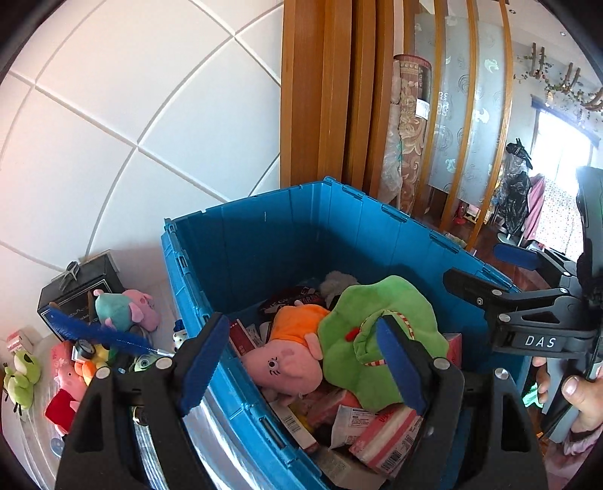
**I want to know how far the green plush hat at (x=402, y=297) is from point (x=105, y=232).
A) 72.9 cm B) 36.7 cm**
A

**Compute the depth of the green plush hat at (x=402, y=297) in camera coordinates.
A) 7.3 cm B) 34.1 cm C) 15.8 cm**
B

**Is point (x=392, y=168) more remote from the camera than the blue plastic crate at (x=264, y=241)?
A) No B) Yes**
B

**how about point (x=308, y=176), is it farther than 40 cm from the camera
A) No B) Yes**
B

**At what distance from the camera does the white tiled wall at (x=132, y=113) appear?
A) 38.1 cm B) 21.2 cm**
A

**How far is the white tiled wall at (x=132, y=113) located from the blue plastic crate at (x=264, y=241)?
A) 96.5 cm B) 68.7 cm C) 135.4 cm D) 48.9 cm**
D

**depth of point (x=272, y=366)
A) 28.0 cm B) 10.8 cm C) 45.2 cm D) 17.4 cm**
A

